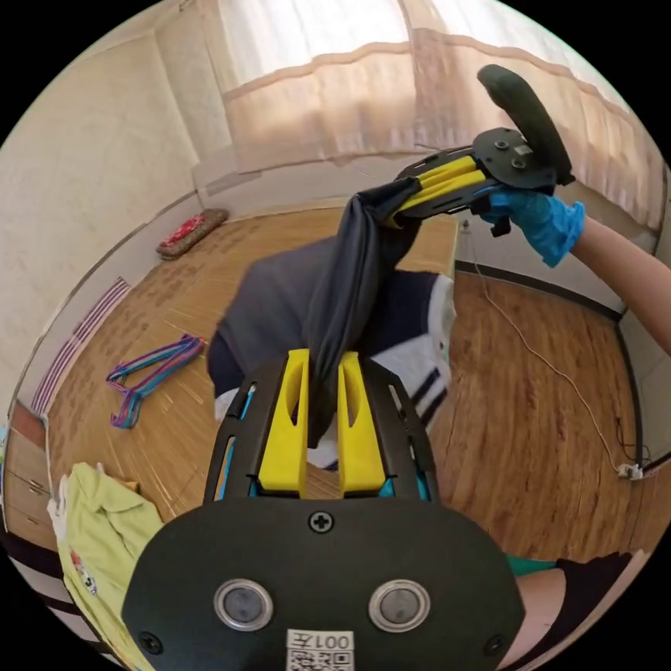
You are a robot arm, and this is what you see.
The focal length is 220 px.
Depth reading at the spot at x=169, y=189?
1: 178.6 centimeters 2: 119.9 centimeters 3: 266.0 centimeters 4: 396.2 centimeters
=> 2
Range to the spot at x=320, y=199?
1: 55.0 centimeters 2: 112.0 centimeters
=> 2
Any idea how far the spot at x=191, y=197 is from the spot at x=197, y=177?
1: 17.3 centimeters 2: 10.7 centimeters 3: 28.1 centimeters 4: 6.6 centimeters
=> 1
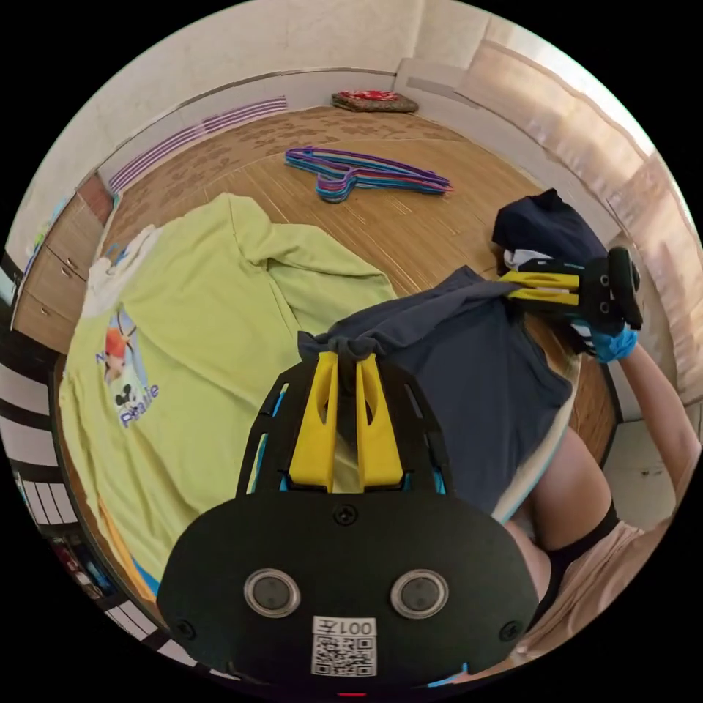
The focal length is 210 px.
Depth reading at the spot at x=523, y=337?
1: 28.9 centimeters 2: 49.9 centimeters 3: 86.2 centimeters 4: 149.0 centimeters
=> 1
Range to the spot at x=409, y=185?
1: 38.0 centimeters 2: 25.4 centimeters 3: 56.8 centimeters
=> 1
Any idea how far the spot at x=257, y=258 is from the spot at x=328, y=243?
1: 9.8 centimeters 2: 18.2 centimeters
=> 1
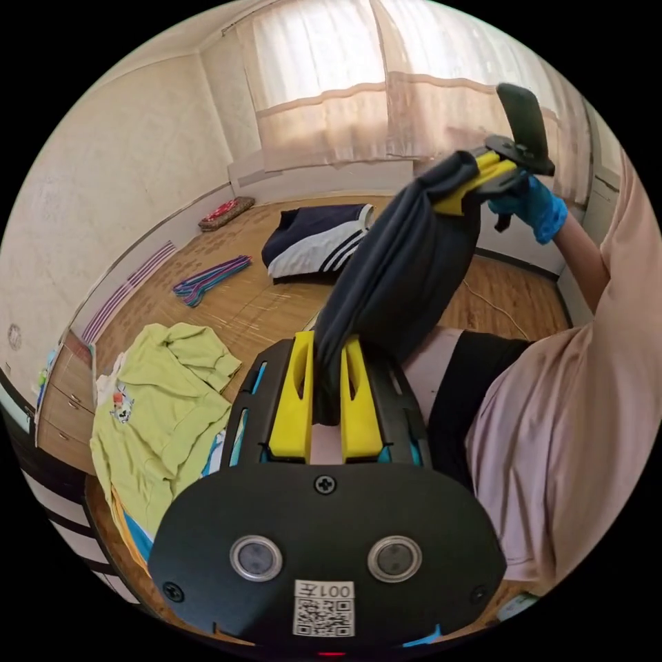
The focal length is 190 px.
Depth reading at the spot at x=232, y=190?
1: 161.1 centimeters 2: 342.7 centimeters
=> 1
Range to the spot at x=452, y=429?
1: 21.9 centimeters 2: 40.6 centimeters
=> 1
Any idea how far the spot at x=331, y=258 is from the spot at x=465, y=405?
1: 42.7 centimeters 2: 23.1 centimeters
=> 1
